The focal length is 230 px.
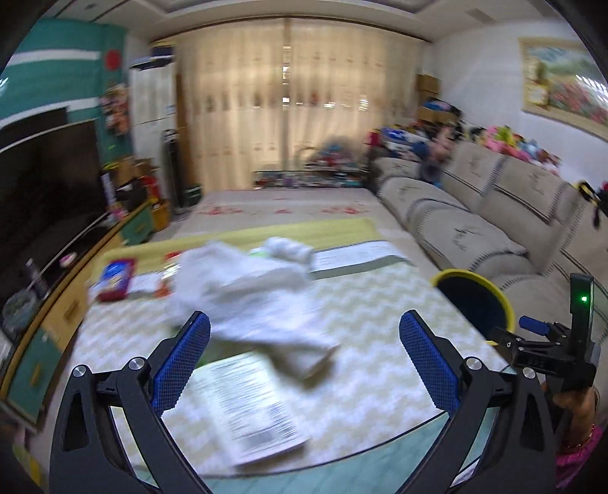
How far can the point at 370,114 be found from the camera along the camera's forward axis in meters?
2.438

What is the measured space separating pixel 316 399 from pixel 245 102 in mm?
2904

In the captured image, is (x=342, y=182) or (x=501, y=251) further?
(x=342, y=182)

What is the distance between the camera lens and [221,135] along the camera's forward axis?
8.047 feet

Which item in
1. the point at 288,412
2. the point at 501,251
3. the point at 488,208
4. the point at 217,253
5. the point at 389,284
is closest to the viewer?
the point at 288,412

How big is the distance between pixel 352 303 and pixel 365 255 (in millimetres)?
128

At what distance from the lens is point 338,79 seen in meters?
2.191

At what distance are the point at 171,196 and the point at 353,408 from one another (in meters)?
2.574

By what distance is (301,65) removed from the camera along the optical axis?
2.085 m

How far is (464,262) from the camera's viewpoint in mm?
984

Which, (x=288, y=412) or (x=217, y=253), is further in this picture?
(x=217, y=253)

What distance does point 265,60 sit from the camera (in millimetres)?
2020

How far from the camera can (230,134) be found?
8.109 feet

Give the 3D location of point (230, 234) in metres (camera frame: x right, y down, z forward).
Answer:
(-0.149, -0.034, 0.472)

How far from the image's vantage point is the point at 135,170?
5.496ft

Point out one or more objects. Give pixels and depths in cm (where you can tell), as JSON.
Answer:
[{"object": "table", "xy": [364, 304], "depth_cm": 34.7}, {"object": "TV", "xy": [45, 190]}, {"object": "beige sofa", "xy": [475, 213]}, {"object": "printed flat box", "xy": [247, 406], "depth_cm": 18.6}]

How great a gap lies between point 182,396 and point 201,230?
1609 mm

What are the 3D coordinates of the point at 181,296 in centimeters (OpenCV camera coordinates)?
(-14.0, 5.3, 24.4)
